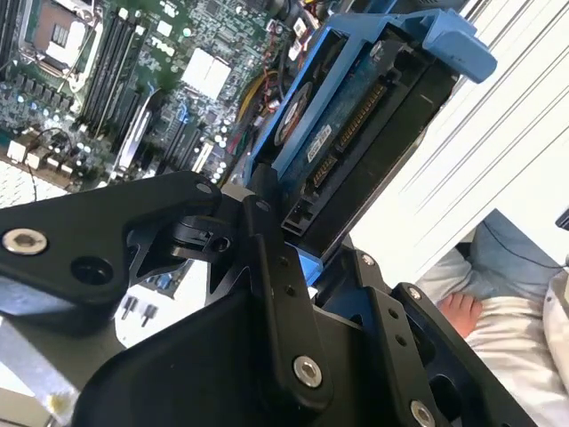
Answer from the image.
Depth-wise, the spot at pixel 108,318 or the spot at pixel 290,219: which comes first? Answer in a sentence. The spot at pixel 108,318 sits closer.
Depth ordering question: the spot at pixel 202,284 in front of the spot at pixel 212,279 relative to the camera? No
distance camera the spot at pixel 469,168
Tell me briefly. 49.3 cm, roughly.
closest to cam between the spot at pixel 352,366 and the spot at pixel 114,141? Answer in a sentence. I'd say the spot at pixel 352,366.
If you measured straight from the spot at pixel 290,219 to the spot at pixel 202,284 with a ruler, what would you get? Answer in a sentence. That's roughly 28.8 cm.
